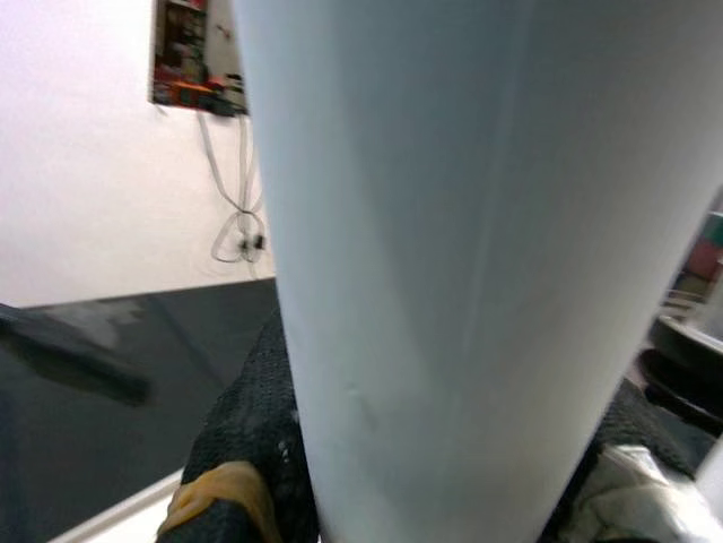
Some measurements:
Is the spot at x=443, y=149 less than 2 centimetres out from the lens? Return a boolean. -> False
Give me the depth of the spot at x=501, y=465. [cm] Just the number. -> 6.3
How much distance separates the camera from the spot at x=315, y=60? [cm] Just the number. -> 4.2
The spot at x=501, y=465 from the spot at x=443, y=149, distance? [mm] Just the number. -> 45
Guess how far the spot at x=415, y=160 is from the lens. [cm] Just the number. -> 4.4
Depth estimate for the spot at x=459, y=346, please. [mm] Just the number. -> 53
